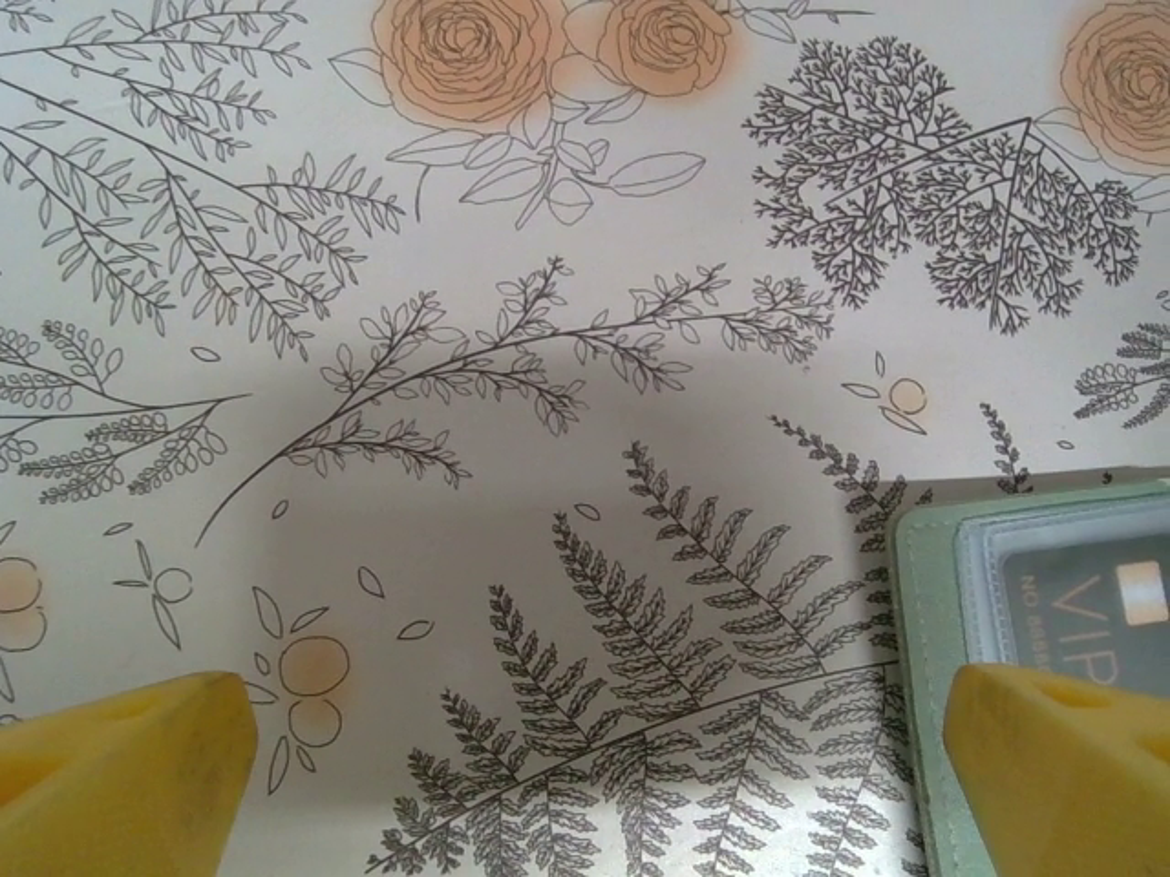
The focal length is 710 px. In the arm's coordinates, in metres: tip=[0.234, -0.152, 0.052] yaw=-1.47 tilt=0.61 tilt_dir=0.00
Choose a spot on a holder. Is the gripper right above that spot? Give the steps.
Holder: at (933, 603)
Going straight down, the gripper lands at: (587, 656)
Error right in the image ≈ 0.063 m
Error up in the image ≈ 0.009 m
Image right, in the arm's axes = (cos(yaw), sin(yaw)) = (cos(-1.47), sin(-1.47)) = (0.101, -0.995)
Image up, in the arm's axes = (-sin(yaw), cos(yaw)) = (0.995, 0.101)
Move = error right · image right + error up · image up = 0.063 · (0.101, -0.995) + 0.009 · (0.995, 0.101) = (0.015, -0.062) m
New position = tip + move = (0.234, -0.152) + (0.015, -0.062) = (0.249, -0.214) m
Length of the move = √(0.015² + (-0.062)²) = 0.064 m
Lined up (within 0.02 m)? 0.064 ≥ 0.02, so no
